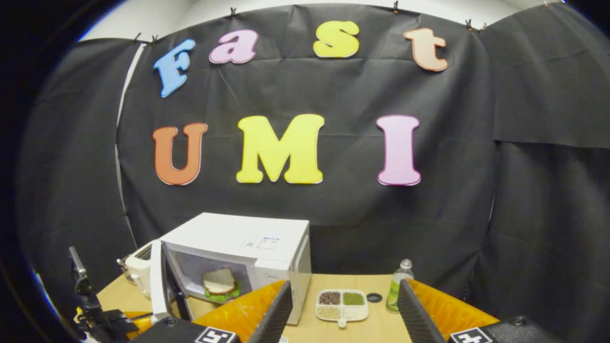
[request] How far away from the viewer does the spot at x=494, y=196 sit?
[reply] 0.665 metres
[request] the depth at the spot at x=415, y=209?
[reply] 0.779 metres
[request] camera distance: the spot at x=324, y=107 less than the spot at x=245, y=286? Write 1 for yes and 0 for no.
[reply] 0
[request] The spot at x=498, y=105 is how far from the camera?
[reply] 0.623 metres
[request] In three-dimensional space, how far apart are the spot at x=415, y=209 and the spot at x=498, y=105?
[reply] 0.653 metres
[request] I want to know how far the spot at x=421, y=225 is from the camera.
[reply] 0.775 metres
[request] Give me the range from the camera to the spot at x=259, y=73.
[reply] 0.872 metres
